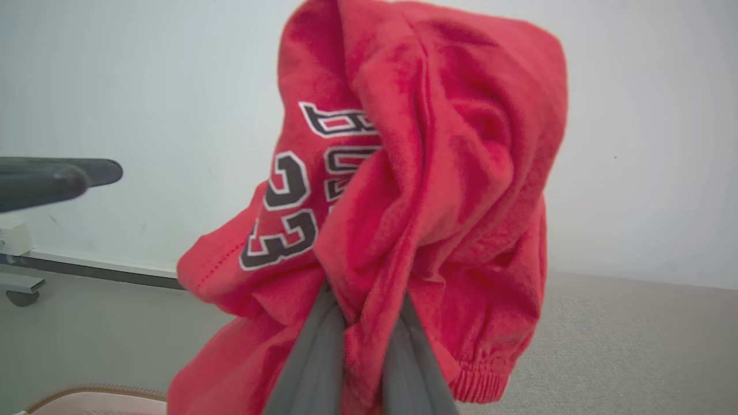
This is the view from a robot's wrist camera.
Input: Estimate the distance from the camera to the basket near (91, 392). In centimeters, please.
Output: 40.8 centimeters
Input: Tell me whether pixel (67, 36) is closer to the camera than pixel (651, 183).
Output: yes
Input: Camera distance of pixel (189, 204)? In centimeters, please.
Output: 72.0 centimeters
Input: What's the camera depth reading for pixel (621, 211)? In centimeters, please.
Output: 70.1 centimeters
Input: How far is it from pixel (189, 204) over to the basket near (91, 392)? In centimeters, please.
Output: 44.5 centimeters
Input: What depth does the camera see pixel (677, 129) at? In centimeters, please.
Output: 61.2 centimeters
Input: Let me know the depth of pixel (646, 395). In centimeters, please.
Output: 26.8 centimeters
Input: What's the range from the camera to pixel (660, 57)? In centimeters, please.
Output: 55.4 centimeters
